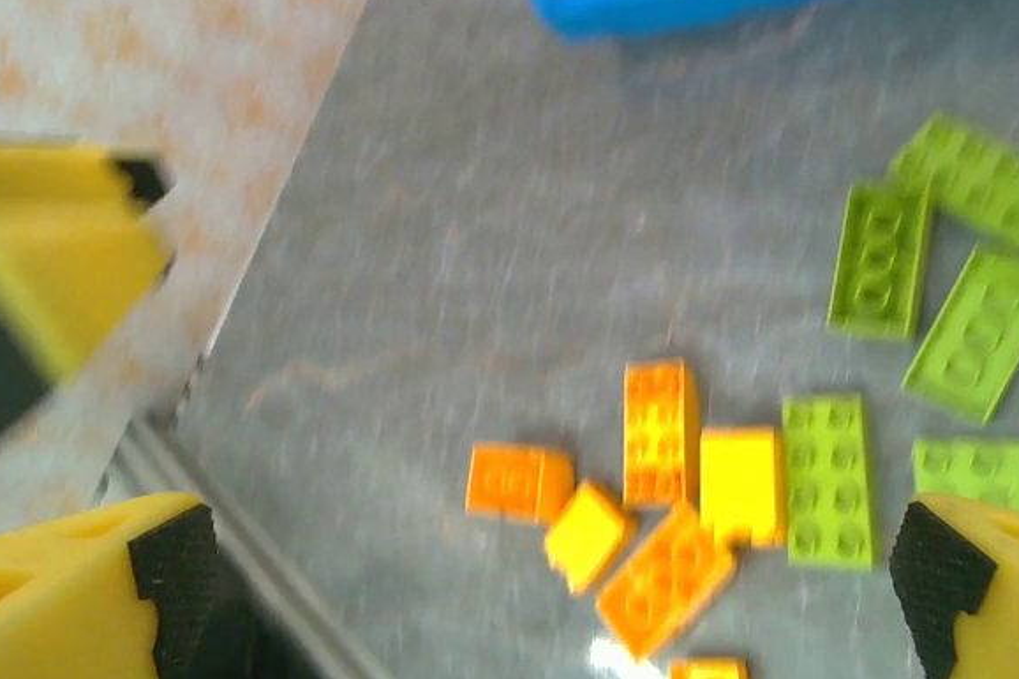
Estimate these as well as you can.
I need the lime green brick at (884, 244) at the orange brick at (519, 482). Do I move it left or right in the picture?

left

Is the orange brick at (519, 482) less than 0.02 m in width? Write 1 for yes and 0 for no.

0

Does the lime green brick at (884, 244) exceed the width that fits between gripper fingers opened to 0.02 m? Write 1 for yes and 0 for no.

1

